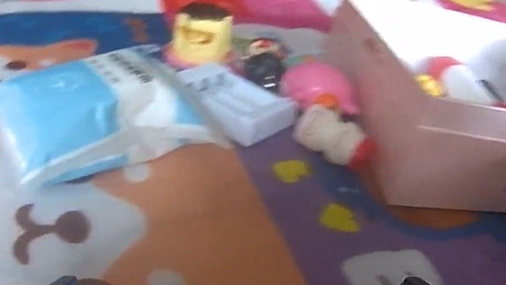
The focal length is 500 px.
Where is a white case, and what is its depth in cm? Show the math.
Pixel: (236, 102)
Opposite edges: (178, 77), (281, 131)
Span in the image = √((281 − 178)² + (131 − 77)²) = 116 px
True span ≈ 7.4 cm
Depth = focal length × true span ÷ span in the image = 500 × 7.4 ÷ 116 = 31.9 cm
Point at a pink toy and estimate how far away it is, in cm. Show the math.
Pixel: (318, 85)
Opposite edges: (283, 80), (354, 91)
Span in the image = √((354 − 283)² + (91 − 80)²) = 72 px
True span ≈ 4.6 cm
Depth = focal length × true span ÷ span in the image = 500 × 4.6 ÷ 72 = 31.9 cm
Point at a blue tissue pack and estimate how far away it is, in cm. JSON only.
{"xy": [65, 121], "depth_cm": 21.8}
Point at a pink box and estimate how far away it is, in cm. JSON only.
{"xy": [454, 135], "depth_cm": 23.0}
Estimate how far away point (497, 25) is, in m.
0.386
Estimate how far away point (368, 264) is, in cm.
21.9
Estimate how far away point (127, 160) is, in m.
0.246
